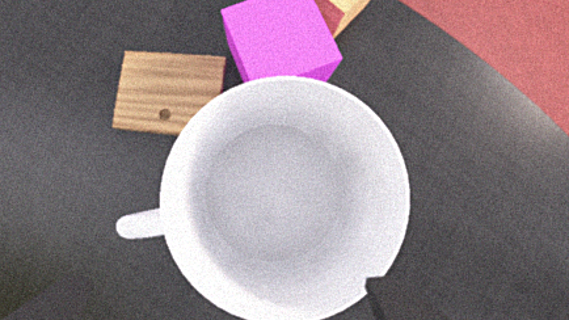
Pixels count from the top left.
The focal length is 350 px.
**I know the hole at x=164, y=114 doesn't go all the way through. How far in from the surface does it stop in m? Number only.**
0.005

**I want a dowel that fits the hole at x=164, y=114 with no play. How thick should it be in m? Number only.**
0.009

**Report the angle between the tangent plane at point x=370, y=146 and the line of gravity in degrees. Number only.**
0

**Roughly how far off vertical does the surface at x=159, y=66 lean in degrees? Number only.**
90

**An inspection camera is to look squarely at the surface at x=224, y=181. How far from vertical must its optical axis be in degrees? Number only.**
0

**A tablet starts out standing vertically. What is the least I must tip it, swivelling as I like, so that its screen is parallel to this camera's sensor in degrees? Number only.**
84

